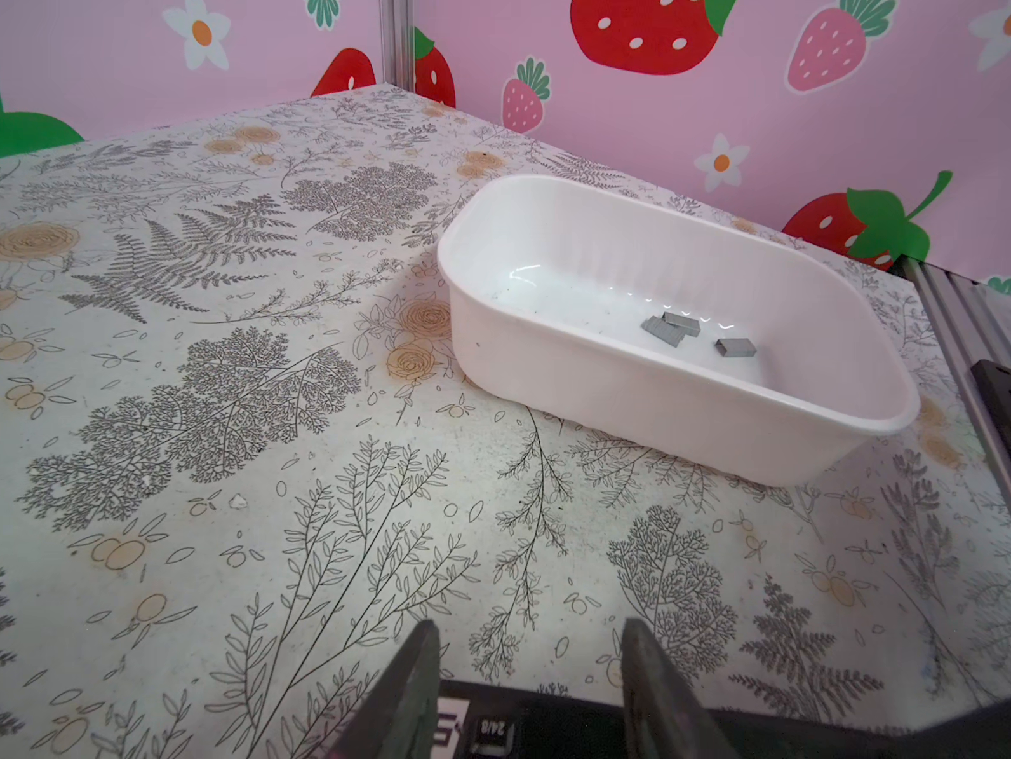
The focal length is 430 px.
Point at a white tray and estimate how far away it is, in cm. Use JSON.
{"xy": [602, 398], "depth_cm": 21.2}
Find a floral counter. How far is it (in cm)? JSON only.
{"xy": [205, 459], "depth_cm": 18.7}
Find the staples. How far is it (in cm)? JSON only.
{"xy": [670, 327], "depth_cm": 31.1}
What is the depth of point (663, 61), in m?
0.51
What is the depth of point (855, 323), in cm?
25.7
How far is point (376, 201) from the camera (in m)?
0.37
